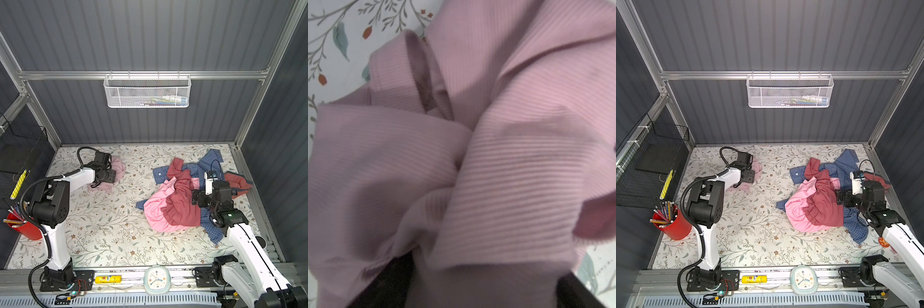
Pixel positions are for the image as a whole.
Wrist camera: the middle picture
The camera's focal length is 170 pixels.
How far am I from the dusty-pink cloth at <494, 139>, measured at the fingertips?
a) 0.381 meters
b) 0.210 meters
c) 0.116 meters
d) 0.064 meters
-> d)
